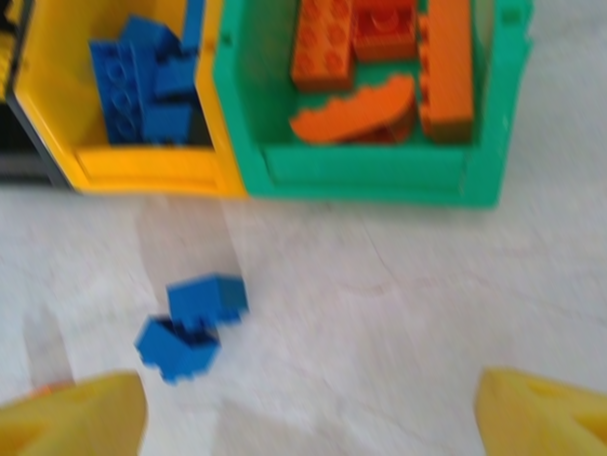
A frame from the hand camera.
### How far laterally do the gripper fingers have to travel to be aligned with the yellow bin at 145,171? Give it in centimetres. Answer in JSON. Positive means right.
{"right_cm": -8.9}

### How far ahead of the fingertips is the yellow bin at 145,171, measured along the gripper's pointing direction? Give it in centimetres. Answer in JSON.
{"value_cm": 15.8}

